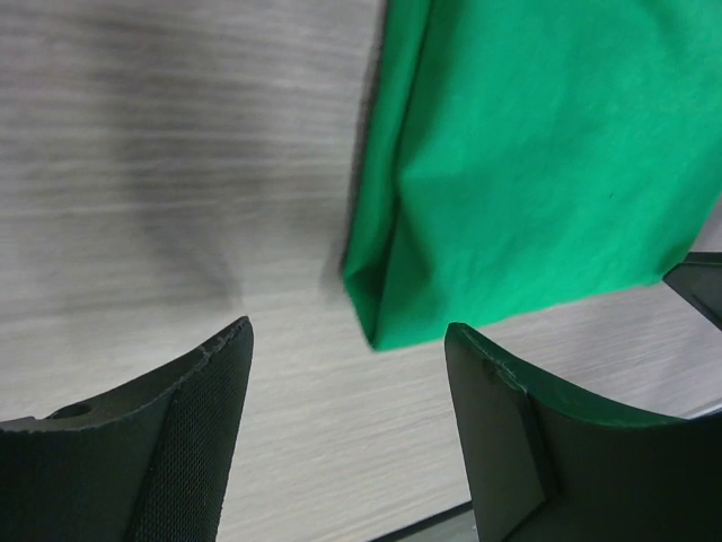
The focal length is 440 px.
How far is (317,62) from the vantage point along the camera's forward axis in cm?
12.5

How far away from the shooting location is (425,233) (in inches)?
6.09

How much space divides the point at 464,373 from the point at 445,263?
0.161ft

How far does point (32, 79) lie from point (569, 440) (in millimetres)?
131

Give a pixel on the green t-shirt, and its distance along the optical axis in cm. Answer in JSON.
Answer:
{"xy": [542, 169], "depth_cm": 16.6}

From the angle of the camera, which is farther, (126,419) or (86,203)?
(86,203)

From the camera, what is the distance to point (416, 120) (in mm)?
139

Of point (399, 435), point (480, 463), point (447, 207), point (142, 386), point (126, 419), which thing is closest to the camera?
point (126, 419)

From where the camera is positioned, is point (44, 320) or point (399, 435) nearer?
point (44, 320)

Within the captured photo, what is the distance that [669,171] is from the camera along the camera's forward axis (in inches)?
7.97

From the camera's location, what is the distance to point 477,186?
0.515ft

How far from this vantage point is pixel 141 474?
0.227 feet

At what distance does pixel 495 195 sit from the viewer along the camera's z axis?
6.38 inches

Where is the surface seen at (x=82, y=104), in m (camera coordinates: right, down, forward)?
(-0.068, -0.041, 0.106)

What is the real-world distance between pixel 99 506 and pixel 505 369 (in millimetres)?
79

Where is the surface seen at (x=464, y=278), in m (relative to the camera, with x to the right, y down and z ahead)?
(0.039, 0.002, 0.170)

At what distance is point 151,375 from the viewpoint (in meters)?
0.10

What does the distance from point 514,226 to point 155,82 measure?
0.430 ft
